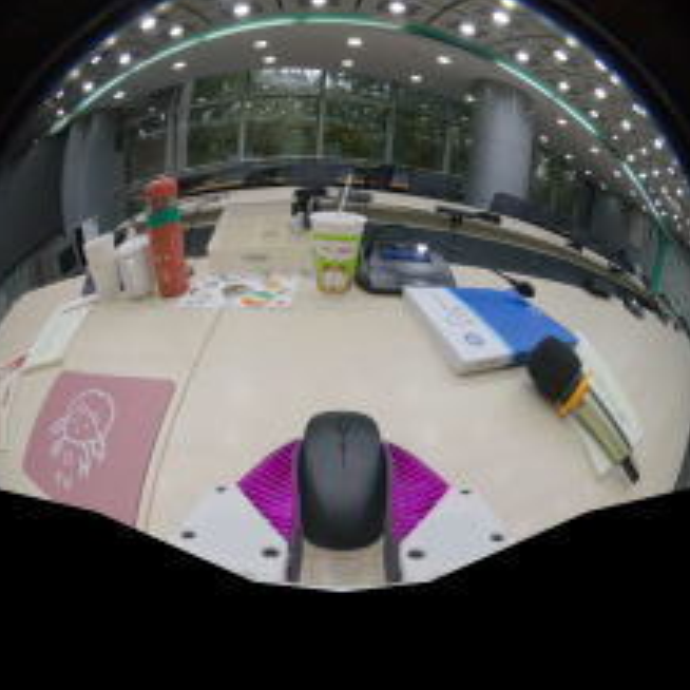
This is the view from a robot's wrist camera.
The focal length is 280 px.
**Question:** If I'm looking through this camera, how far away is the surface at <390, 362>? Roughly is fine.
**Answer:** 34 cm from the camera.

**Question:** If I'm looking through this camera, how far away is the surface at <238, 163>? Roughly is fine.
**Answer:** 382 cm from the camera.

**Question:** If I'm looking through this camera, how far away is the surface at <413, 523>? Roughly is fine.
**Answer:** 8 cm from the camera.

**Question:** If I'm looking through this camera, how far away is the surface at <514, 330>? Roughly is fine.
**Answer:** 38 cm from the camera.

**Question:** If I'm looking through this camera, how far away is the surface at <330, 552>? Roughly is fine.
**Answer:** 16 cm from the camera.

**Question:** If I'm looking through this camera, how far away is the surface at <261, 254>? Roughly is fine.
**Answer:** 52 cm from the camera.

